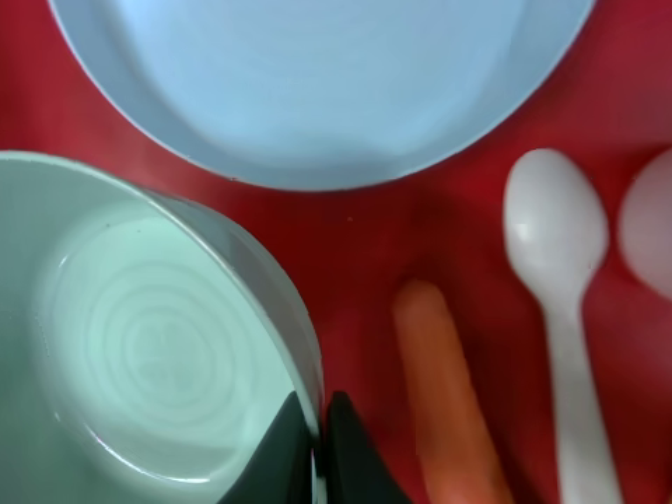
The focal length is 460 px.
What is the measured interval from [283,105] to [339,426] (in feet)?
0.401

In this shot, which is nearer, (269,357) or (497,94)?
(269,357)

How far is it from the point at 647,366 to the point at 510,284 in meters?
0.059

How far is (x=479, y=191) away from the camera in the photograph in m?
0.166

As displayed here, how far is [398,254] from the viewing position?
17.0 centimetres

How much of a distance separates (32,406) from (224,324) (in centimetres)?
6.1

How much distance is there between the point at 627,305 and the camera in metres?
0.167

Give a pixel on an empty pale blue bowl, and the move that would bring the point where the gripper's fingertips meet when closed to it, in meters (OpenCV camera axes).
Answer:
(142, 322), offset (-0.047, -0.015, 0.023)

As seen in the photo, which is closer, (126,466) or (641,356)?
(126,466)

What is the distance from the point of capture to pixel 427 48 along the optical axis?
159 millimetres

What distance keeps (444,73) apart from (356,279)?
8.0 cm

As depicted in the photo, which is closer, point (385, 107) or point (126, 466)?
point (126, 466)

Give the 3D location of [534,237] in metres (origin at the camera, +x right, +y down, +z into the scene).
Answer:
(0.069, -0.005, 0.161)

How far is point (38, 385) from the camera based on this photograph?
123 mm

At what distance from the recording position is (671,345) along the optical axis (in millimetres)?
168

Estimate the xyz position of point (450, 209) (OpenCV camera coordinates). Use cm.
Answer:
(4.1, -1.6, 16.7)

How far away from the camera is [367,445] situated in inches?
2.75

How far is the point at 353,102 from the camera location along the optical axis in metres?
0.163
